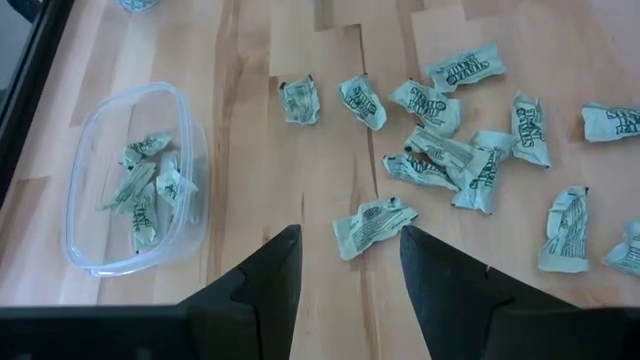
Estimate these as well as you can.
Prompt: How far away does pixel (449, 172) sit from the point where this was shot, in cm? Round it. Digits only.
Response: 22

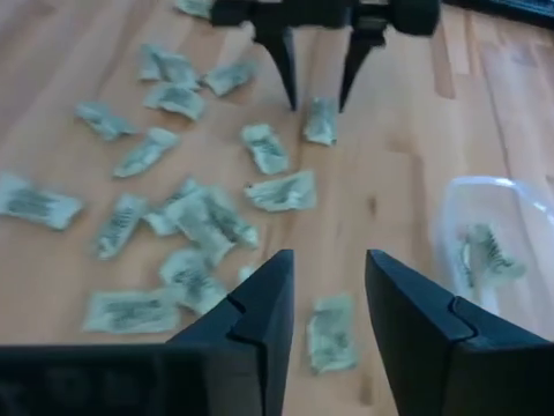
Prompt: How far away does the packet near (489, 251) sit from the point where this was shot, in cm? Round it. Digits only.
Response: 29

